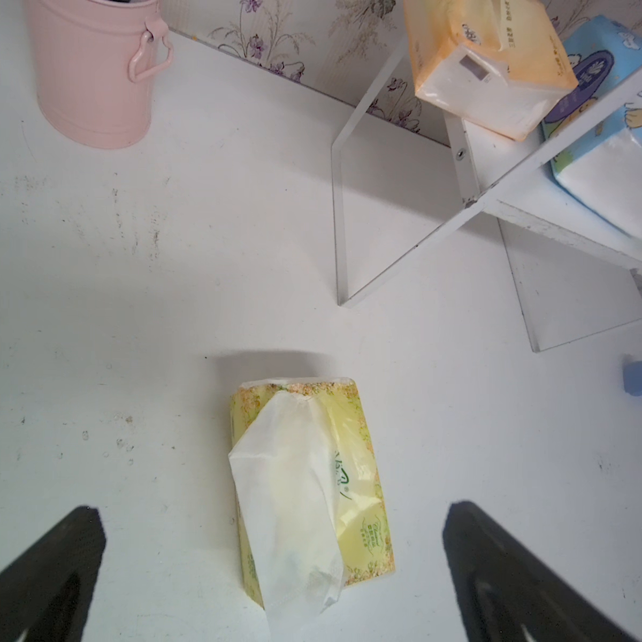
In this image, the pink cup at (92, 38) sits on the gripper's left.
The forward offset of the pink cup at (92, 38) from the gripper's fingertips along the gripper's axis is 9 inches.
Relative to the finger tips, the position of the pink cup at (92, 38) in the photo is higher.
